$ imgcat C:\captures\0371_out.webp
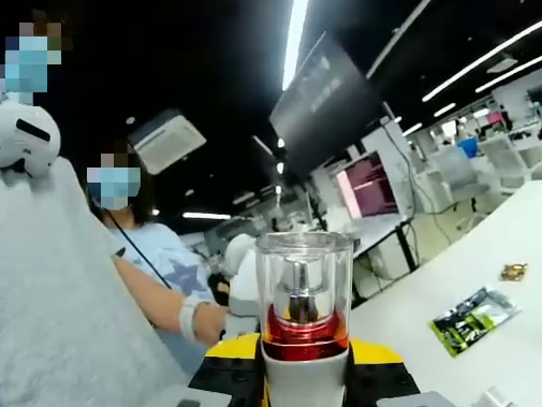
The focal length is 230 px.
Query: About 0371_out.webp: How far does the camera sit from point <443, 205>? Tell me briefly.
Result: The camera sees point <443, 205> at a depth of 271 cm.
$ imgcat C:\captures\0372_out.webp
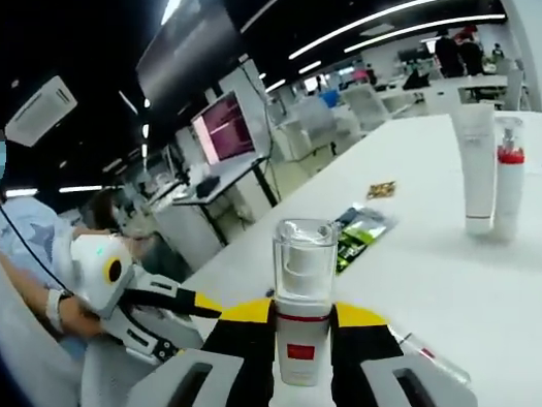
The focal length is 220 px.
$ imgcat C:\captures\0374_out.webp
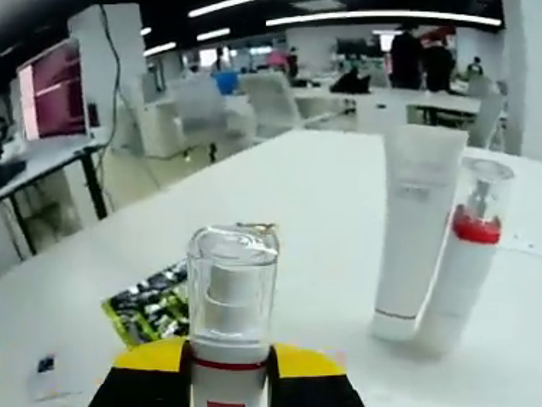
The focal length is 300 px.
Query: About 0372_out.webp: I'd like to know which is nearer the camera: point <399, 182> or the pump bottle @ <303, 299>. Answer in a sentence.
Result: Between point <399, 182> and the pump bottle @ <303, 299>, the one that comes first in depth is the pump bottle @ <303, 299>.
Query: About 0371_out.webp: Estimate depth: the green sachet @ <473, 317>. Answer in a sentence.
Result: Relative to the camera, the green sachet @ <473, 317> sits at a depth of 23 cm.
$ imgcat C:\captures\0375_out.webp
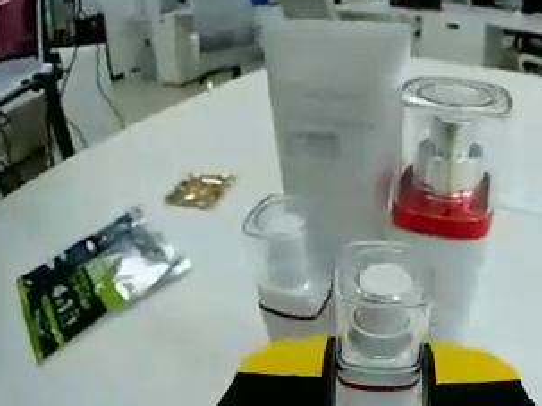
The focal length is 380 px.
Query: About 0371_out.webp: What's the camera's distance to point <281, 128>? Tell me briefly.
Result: Along the camera's viewing axis, point <281, 128> is 103 cm out.
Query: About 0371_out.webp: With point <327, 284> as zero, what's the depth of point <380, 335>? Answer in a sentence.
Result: From the camera, point <380, 335> is more distant than point <327, 284> by 28 cm.
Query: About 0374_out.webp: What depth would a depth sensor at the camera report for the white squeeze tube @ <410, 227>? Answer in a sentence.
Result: Looking through the camera, the white squeeze tube @ <410, 227> is about 20 cm away.
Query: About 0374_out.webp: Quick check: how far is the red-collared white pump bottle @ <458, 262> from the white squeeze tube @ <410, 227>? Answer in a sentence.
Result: Taking depth into account, the red-collared white pump bottle @ <458, 262> and the white squeeze tube @ <410, 227> are 5 cm apart.
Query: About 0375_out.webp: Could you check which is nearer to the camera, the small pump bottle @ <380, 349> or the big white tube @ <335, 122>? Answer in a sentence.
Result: The nearer to the camera, of the small pump bottle @ <380, 349> and the big white tube @ <335, 122>, is the small pump bottle.
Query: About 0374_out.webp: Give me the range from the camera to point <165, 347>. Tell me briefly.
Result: Point <165, 347> appears at a camera distance of 9 cm.
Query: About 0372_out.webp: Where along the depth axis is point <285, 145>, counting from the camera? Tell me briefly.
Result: Point <285, 145> sits 361 cm from the camera.
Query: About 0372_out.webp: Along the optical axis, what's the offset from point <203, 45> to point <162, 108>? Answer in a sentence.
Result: How much farther point <162, 108> is than point <203, 45> from the camera: 28 cm.
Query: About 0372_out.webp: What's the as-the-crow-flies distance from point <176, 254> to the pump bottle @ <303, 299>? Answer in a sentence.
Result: The 3D distance between point <176, 254> and the pump bottle @ <303, 299> comes to 194 cm.
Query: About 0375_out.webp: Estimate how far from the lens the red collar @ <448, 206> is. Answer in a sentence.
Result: Measured from the camera, the red collar @ <448, 206> is 12 cm away.
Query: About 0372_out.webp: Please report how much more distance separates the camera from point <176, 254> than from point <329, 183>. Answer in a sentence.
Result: Along the optical axis, point <176, 254> lies beyond point <329, 183> by 118 cm.
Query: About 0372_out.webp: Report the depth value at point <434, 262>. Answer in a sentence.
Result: The estimated depth of point <434, 262> from the camera is 22 cm.
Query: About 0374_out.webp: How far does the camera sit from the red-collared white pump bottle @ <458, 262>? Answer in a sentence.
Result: In camera coordinates, the red-collared white pump bottle @ <458, 262> has a depth of 18 cm.
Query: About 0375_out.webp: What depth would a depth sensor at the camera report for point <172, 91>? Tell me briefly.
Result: The distance between the lens and point <172, 91> is 321 cm.
